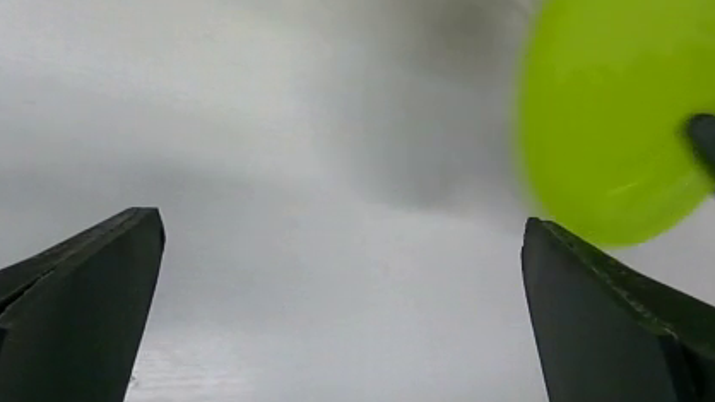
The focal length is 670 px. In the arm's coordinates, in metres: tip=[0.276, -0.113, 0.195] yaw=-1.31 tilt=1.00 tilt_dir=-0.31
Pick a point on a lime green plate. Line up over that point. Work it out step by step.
Lime green plate: pixel (659, 28)
Spot straight below the gripper: (79, 156)
Offset right in the picture ≈ 0.180 m
Offset up in the picture ≈ 0.055 m
Picture right, in the arm's axes = (cos(yaw), sin(yaw)) = (cos(-1.31), sin(-1.31)) = (0.258, -0.966)
Picture up, in the arm's axes = (-sin(yaw), cos(yaw)) = (0.966, 0.258)
Move = offset right · picture right + offset up · picture up = 0.180 · (0.258, -0.966) + 0.055 · (0.966, 0.258) = (0.100, -0.160) m
Target = tip + move = (0.276, -0.113) + (0.100, -0.160) = (0.376, -0.273) m
Distance to move = √(0.100² + (-0.160)²) = 0.189 m
Already lined up (within 0.02 m)? 0.189 ≥ 0.02, so no
